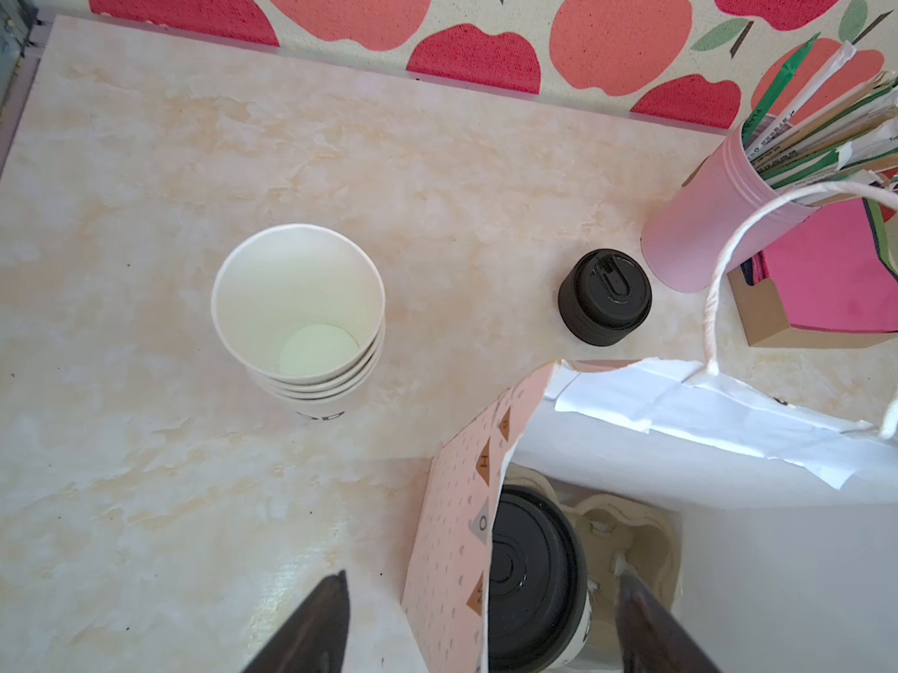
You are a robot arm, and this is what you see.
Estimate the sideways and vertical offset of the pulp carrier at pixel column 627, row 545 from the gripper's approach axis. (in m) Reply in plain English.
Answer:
The alignment correction needed for the pulp carrier at pixel column 627, row 545 in gripper coordinates is 0.126 m right and 0.222 m down.
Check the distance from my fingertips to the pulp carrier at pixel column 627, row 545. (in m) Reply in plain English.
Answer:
Straight-line range from the fingertips to the pulp carrier at pixel column 627, row 545: 0.323 m.
